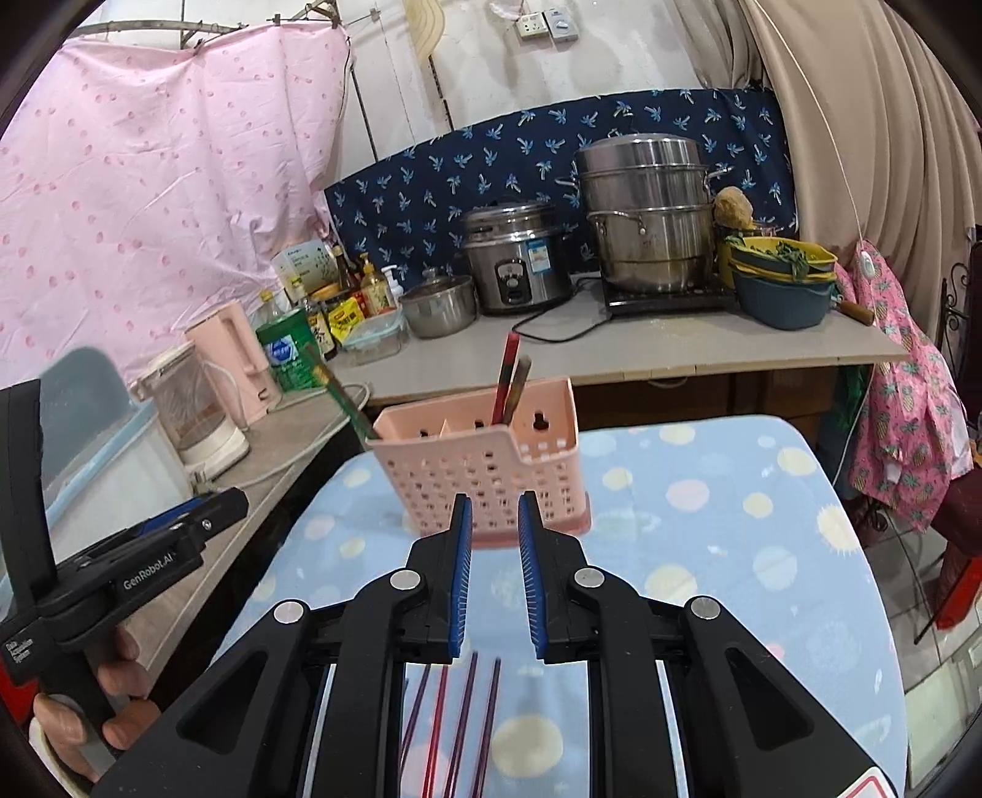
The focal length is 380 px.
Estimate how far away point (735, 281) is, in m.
0.62
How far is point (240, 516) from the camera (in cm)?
17.2
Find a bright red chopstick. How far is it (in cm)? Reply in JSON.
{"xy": [513, 336], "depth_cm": 25.7}
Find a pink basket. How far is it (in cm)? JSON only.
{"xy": [437, 450], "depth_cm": 31.7}
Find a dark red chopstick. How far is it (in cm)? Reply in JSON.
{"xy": [472, 671], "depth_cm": 26.0}
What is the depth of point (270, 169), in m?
0.79
